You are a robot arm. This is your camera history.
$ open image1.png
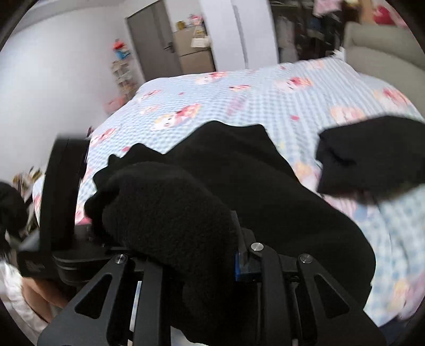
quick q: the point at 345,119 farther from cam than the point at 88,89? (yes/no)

No.

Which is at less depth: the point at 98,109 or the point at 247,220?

The point at 247,220.

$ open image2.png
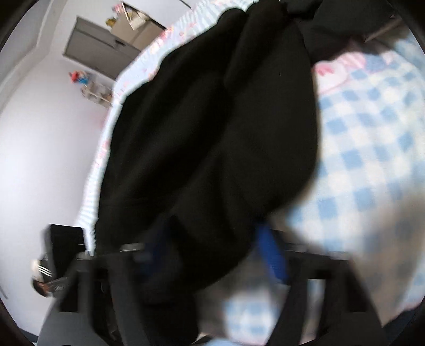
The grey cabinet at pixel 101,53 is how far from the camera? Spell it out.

One hundred fifty-six centimetres.

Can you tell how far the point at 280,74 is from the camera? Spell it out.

Ten centimetres.

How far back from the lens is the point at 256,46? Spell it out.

Eleven centimetres.

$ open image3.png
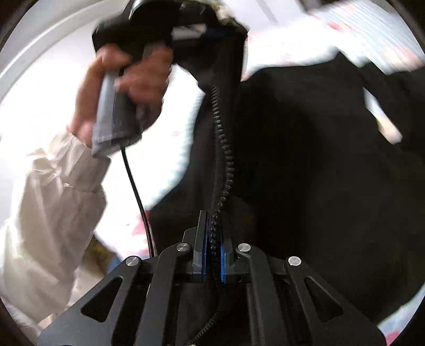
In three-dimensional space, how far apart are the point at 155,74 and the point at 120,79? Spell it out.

Three centimetres.

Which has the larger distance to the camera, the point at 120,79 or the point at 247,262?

The point at 120,79.

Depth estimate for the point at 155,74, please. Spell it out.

Eleven centimetres.

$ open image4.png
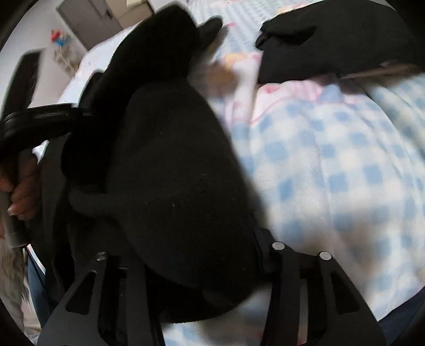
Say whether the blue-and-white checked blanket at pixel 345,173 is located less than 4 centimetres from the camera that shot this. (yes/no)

No.

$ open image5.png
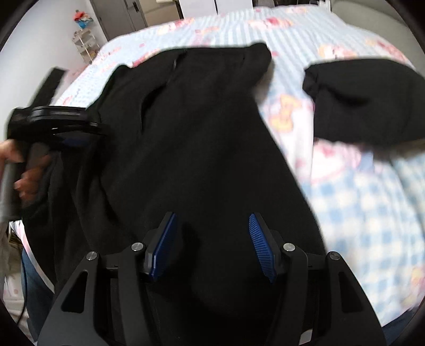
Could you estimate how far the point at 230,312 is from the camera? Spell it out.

Ten centimetres.

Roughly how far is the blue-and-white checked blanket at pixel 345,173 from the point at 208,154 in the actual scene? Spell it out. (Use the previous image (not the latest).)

Ten centimetres.

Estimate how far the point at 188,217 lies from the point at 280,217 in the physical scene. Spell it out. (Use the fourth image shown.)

Six centimetres.

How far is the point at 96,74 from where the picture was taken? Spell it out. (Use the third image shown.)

Eight centimetres.

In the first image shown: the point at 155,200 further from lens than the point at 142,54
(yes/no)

No.

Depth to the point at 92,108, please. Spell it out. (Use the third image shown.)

Ten centimetres.

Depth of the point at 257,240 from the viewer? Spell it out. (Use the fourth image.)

Nine centimetres.

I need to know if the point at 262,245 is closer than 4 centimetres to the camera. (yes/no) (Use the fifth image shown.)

No.

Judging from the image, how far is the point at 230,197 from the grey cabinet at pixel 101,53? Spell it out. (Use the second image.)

Two hundred ninety-two centimetres.

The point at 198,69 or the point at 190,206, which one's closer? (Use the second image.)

The point at 190,206.

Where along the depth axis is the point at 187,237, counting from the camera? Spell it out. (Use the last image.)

Thirteen centimetres.

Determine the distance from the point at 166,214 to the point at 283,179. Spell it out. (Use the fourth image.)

Eight centimetres.

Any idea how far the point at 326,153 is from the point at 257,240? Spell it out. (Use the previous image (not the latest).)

Eight centimetres.

